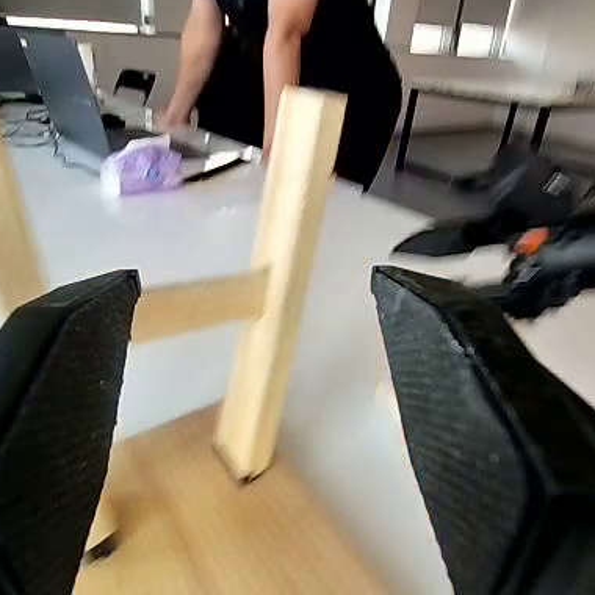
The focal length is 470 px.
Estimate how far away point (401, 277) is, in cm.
8.8
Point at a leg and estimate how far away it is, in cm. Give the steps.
Pixel: (310, 118)
Edge pixels: (239, 479), (316, 92)
Size in the image = √((316 − 239)² + (479 − 92)²) = 395 px
Actual size ≈ 22.1 cm
Depth = focal length × actual size ÷ size in the image = 470 × 22.1 ÷ 395 = 26.3 cm
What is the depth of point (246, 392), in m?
0.274
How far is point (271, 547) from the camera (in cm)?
24.1
